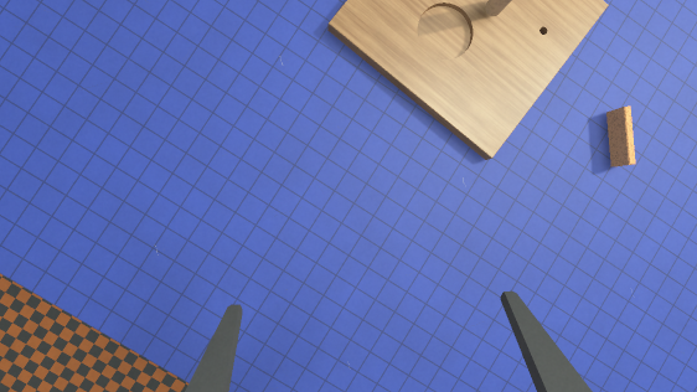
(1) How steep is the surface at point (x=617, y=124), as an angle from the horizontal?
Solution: 90°.
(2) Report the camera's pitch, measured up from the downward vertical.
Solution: 6°.
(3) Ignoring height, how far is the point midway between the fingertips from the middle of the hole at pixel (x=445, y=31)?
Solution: 22.6 cm.
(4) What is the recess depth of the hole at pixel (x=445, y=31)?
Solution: 0.6 cm.
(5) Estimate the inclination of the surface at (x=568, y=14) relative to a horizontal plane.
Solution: 0°.
